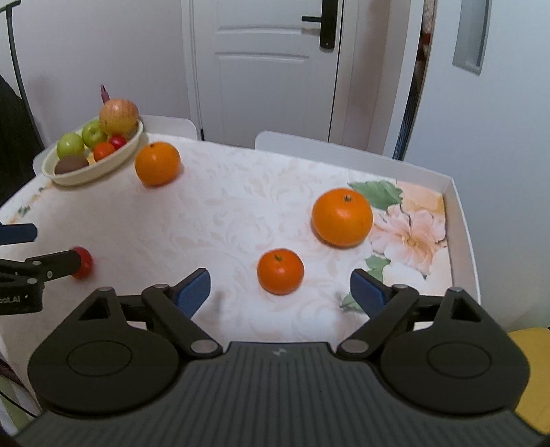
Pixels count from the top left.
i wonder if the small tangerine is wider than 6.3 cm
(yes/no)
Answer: No
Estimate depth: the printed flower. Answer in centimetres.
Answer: 25.4
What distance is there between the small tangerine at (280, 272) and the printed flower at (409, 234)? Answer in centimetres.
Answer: 15.8
